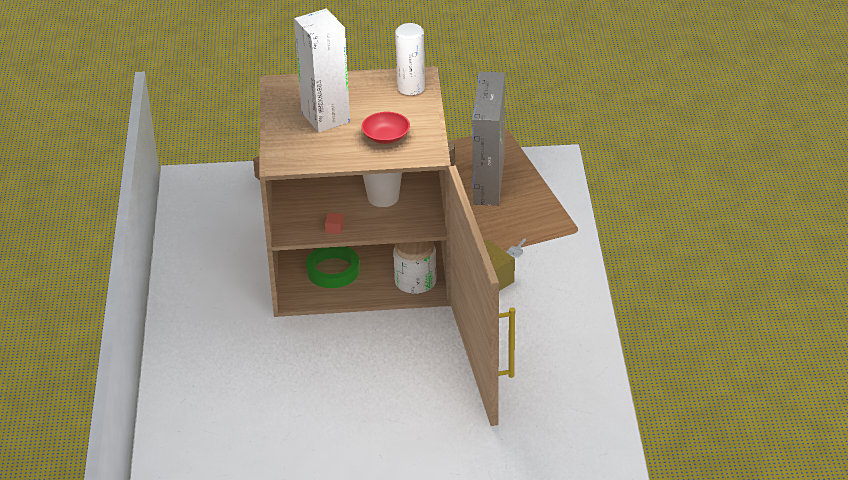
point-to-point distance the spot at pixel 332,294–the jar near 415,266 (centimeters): 18
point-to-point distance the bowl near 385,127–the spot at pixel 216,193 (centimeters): 56
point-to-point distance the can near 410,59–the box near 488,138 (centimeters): 31
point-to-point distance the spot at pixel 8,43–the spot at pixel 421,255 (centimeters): 285
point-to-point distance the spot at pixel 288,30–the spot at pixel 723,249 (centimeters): 172
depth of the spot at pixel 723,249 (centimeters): 490
